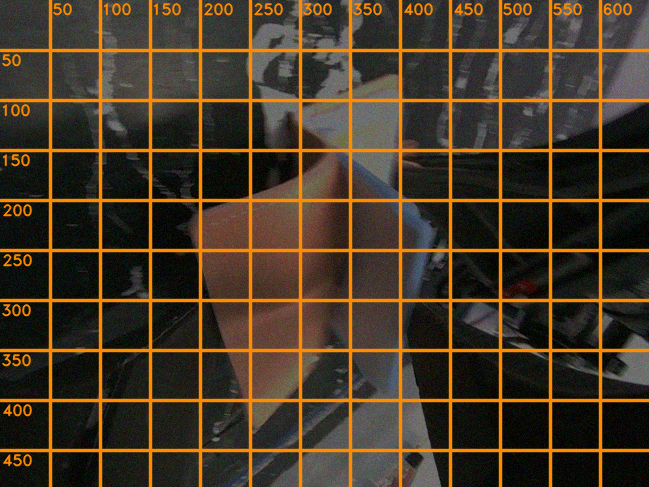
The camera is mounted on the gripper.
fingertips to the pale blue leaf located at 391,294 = 3.1 cm
